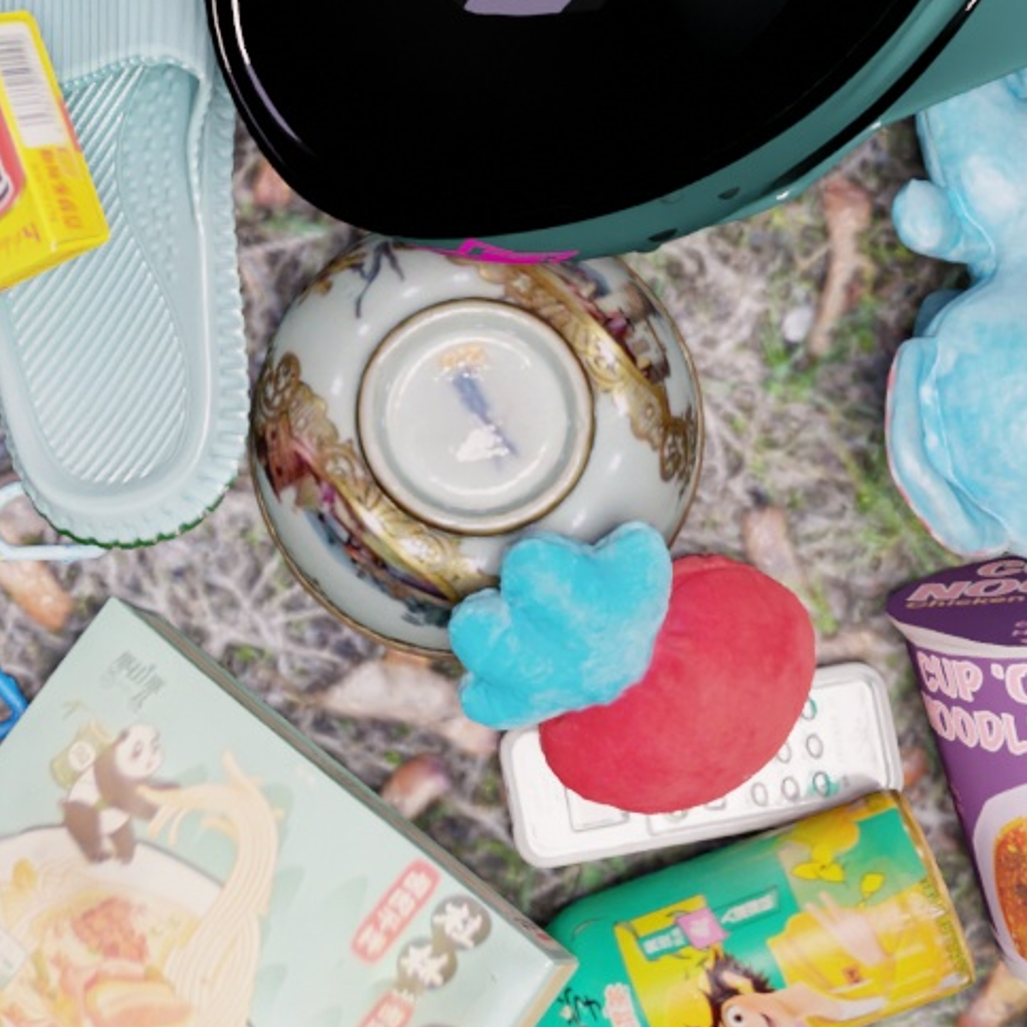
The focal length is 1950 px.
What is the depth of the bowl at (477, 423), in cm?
63.5
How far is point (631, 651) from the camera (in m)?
0.577
